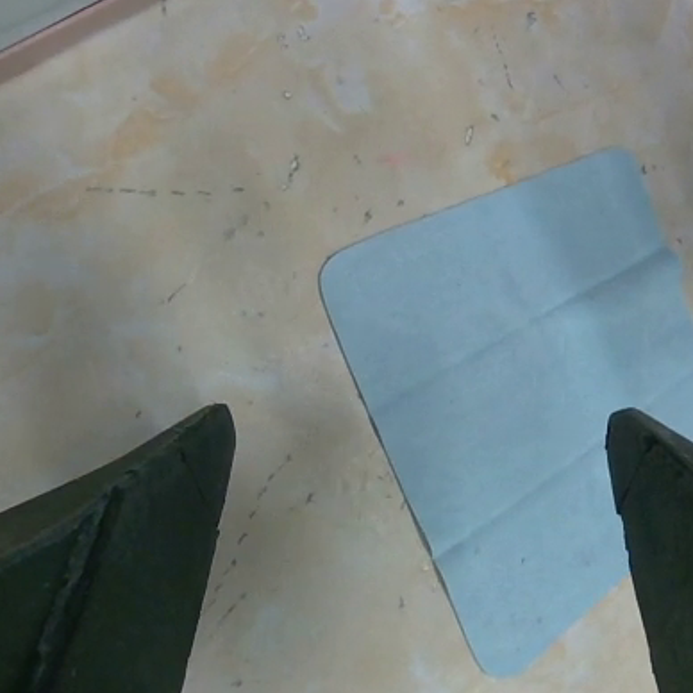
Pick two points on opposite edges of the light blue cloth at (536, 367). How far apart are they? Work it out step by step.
Actual size ≈ 13.8 cm
Opposite edges: (466, 201), (623, 575)
Size in the image = √((623 - 466)² + (575 - 201)²) = 406 px
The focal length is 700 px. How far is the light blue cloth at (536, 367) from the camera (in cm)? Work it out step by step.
Depth = focal length × actual size / size in the image = 700 × 13.8 / 406 = 23.8 cm
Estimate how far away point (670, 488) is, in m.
0.11
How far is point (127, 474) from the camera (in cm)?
10.6
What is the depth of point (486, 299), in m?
0.22
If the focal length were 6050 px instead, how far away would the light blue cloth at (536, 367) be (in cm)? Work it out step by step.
Depth = focal length × actual size / size in the image = 6050 × 13.8 / 406 = 205.6 cm
